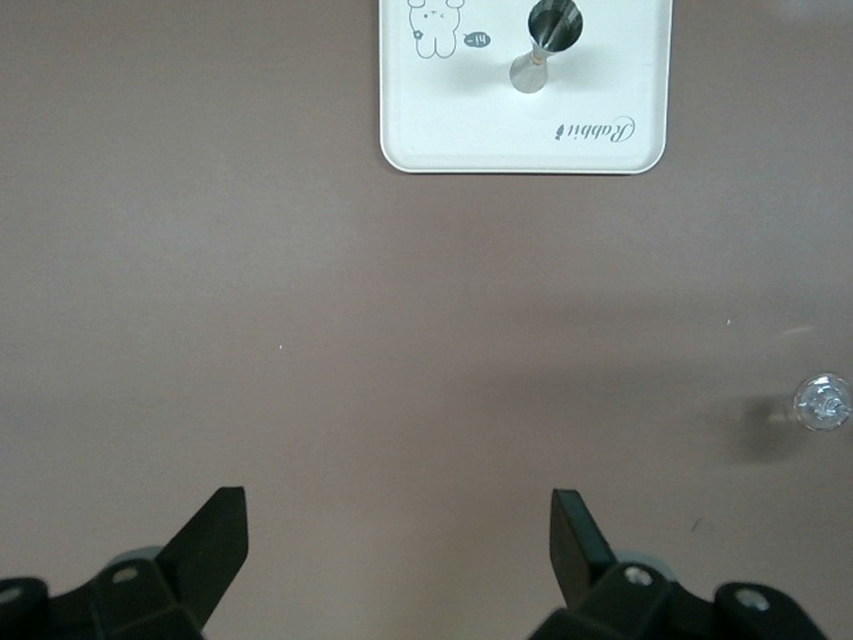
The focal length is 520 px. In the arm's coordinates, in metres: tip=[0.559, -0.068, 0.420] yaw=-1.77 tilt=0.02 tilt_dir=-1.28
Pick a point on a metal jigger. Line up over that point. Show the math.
Metal jigger: pixel (555, 23)
Going straight down, the gripper lands at: (417, 350)
Offset right in the image ≈ 0.125 m
Offset up in the image ≈ 0.296 m
Image right, in the arm's axes = (cos(yaw), sin(yaw)) = (cos(-1.77), sin(-1.77)) = (-0.198, -0.980)
Image up, in the arm's axes = (-sin(yaw), cos(yaw)) = (0.980, -0.198)
Move = offset right × image right + offset up × image up = 0.125 × (-0.198, -0.980) + 0.296 × (0.980, -0.198) = (0.265, -0.181) m
Goal = tip + move = (0.559, -0.068) + (0.265, -0.181) = (0.824, -0.249) m
Length of the move = √(0.265² + (-0.181)²) = 0.321 m
Already lined up (within 0.02 m)? 0.321 ≥ 0.02, so no
